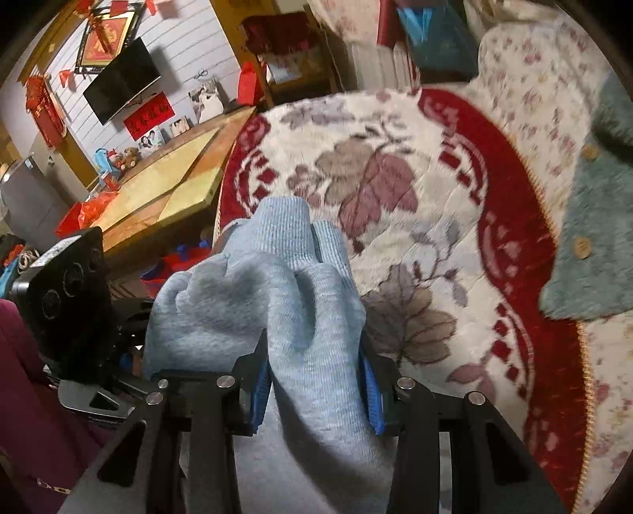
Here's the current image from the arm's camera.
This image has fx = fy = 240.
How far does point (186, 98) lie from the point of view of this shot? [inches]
48.9 in
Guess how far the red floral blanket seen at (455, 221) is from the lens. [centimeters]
28.0 cm
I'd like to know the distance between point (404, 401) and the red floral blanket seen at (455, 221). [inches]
11.2 in
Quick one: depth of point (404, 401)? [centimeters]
7.1 cm
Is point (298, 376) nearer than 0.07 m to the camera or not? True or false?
false
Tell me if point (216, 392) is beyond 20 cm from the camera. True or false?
false
